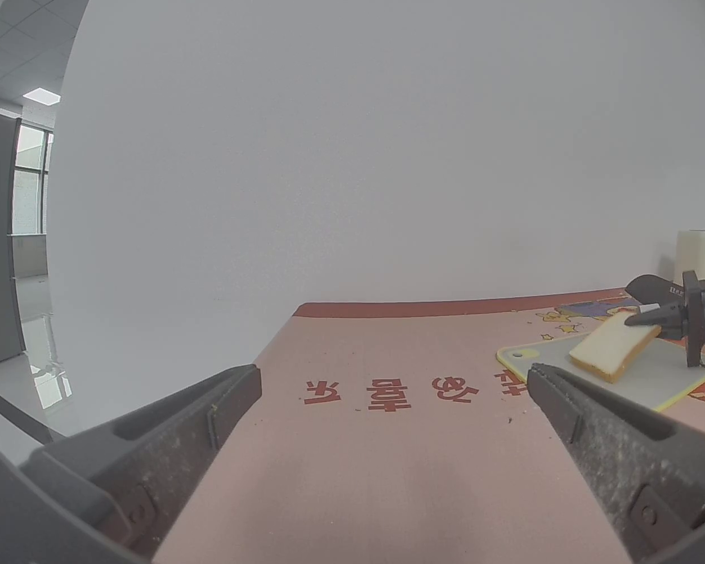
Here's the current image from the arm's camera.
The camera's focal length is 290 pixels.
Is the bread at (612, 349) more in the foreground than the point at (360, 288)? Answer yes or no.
Yes.
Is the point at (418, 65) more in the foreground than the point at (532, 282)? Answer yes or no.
Yes.
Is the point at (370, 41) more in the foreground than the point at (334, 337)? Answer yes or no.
No.
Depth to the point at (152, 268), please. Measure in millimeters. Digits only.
671
